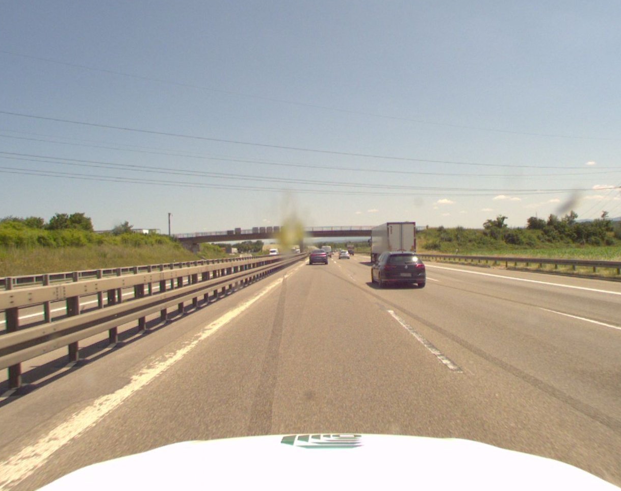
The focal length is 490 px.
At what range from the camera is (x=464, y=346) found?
7446 mm

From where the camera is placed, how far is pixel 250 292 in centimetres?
1798

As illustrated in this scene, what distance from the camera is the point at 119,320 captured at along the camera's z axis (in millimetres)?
7623

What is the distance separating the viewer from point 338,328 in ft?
31.3

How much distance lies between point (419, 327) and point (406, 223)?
35259mm

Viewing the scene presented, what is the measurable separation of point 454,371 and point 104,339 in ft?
20.1

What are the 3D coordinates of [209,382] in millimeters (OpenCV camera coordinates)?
(-1165, 1560, 5734)

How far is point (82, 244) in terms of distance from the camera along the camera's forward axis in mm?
67927

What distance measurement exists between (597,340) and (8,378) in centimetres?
840

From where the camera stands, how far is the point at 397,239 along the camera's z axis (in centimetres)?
4420

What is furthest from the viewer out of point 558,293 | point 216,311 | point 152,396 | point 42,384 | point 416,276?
point 416,276

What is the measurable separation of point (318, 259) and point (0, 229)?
1265 inches

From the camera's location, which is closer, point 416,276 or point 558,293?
point 558,293

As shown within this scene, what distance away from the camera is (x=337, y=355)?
7094 millimetres

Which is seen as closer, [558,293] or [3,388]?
[3,388]

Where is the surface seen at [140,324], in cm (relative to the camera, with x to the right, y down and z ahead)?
(-331, 152, 966)

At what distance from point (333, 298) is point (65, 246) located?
56418mm

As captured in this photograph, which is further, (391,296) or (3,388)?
(391,296)

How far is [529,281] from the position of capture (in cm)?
2109

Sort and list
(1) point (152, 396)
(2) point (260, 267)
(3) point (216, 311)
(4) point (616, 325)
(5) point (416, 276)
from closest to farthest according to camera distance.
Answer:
(1) point (152, 396) → (4) point (616, 325) → (3) point (216, 311) → (5) point (416, 276) → (2) point (260, 267)

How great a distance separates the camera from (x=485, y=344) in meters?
7.63

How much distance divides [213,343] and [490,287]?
13.3 metres

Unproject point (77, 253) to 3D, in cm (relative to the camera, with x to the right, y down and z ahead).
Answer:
(-2924, 100, 6215)
